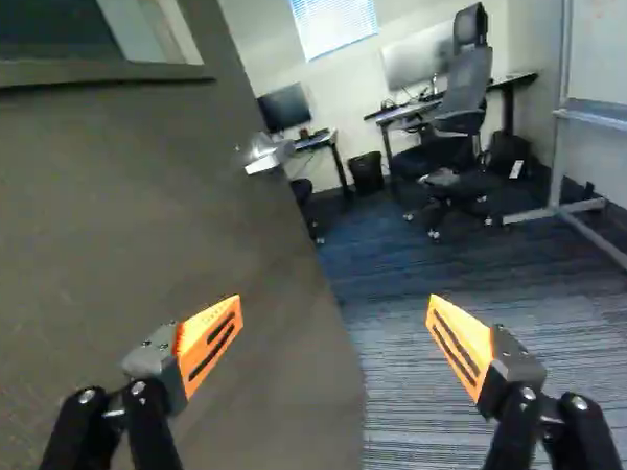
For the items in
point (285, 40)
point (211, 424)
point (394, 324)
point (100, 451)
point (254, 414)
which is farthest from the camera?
point (285, 40)

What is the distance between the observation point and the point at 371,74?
2.407 metres

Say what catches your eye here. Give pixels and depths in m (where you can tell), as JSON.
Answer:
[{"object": "desk", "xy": [401, 113], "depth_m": 2.099}, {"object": "whiteboard", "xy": [616, 49]}, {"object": "door", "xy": [142, 225], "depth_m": 0.298}, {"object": "chair", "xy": [466, 85], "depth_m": 1.455}]

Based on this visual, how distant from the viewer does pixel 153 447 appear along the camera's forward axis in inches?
3.29

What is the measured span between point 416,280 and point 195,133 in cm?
136.3

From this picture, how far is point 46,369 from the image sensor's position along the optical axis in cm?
20.1

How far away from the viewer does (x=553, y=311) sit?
98.5cm

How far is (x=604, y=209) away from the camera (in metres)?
1.301

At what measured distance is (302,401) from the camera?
0.530m

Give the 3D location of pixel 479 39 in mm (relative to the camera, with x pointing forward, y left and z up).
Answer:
(1407, -961, 1137)

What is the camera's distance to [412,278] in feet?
4.770

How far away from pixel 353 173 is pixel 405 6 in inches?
57.30

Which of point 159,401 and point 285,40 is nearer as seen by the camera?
point 159,401

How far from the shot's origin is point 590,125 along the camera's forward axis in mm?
1324

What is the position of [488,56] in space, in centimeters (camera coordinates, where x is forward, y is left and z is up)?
(134.4, -97.3, 99.1)

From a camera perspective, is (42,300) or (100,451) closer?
(100,451)

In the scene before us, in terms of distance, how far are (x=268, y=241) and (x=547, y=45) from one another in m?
2.422

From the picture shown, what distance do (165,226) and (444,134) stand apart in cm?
193.2
